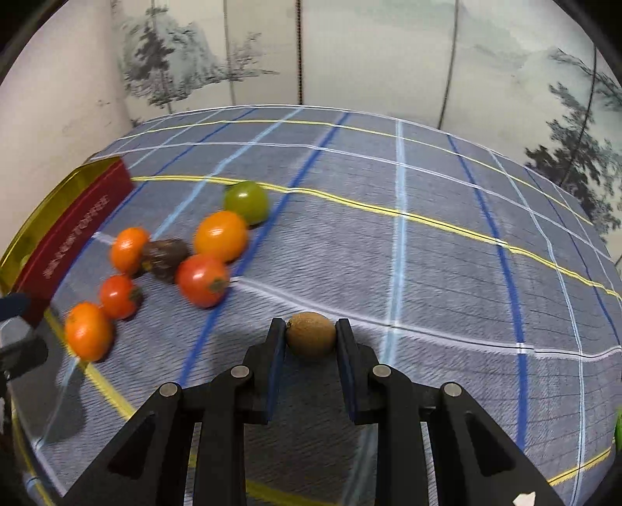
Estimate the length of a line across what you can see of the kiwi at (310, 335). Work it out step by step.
True size ≈ 2.4 cm
Edge pixels: (310, 311), (310, 360)
Apparent size = 360 − 311 = 49 px
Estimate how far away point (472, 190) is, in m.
0.235
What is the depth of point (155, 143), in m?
0.360
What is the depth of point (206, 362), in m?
0.117
